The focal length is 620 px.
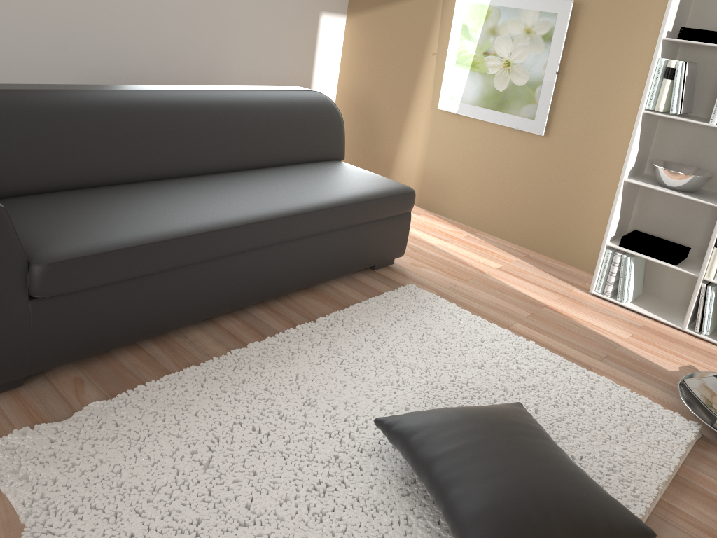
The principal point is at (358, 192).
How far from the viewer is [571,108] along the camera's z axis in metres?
3.73

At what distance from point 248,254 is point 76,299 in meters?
0.72

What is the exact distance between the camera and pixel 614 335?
3013 millimetres

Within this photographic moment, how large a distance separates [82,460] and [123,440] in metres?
0.13

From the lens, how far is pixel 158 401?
2010 millimetres

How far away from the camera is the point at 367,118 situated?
4.82m

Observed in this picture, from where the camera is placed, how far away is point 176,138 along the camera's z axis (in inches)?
112

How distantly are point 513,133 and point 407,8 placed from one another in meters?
1.23

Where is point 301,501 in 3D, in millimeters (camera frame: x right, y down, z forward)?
(-157, 846, 1691)

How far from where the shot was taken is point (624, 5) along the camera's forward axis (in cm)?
346

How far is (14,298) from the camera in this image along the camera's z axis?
1.88 metres

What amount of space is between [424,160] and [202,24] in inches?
70.6

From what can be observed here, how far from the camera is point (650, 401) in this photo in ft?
7.94

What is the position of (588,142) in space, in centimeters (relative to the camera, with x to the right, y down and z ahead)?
(138, -30, 369)

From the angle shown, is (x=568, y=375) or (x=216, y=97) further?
(x=216, y=97)

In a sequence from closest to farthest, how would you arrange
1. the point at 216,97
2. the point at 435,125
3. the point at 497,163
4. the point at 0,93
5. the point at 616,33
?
the point at 0,93 < the point at 216,97 < the point at 616,33 < the point at 497,163 < the point at 435,125

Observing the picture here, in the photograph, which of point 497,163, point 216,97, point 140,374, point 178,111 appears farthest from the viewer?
point 497,163

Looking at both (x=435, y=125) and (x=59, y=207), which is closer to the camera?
(x=59, y=207)

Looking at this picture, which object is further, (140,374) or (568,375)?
(568,375)

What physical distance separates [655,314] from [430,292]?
121cm

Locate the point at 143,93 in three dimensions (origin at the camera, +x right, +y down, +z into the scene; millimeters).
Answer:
(-987, -455, 2825)

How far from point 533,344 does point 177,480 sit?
164cm

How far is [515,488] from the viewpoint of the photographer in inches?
62.8
